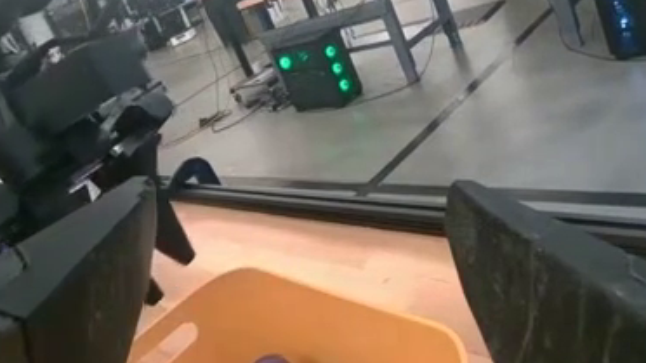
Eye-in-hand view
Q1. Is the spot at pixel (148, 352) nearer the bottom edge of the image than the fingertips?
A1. Yes.

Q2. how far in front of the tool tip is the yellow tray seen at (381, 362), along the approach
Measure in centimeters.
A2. Around 13.7 cm to go.

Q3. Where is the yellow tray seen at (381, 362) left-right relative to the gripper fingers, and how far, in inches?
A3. Maybe 2.3 in to the right.

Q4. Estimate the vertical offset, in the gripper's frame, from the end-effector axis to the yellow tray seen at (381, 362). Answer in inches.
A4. It's 6.9 in down in the gripper's frame.

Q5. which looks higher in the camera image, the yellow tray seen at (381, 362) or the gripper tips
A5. The gripper tips are higher in the camera image.

